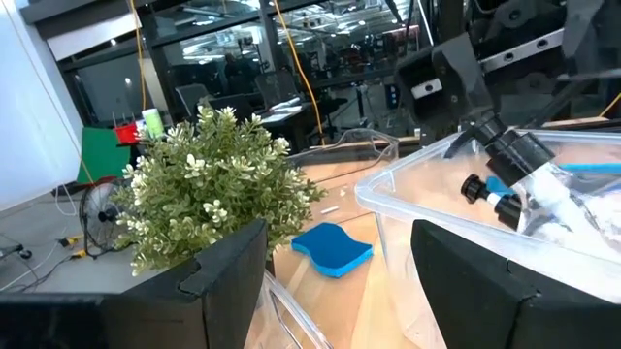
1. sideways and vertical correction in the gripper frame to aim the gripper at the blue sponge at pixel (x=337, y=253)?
Right 20mm; down 176mm.
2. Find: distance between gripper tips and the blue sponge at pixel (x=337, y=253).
310mm.
